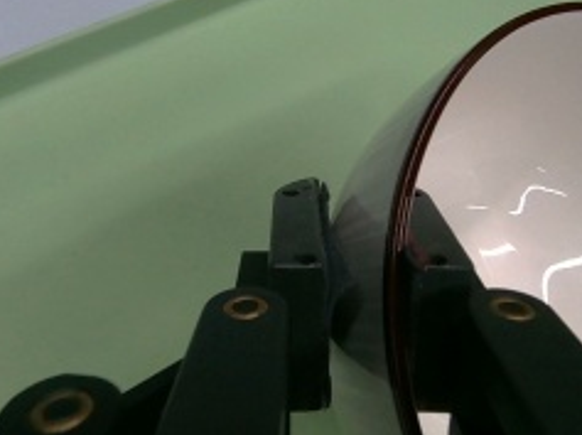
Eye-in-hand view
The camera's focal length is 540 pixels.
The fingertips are 78mm off the table.
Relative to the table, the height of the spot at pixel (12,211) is 0mm.
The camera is 180mm above the table.
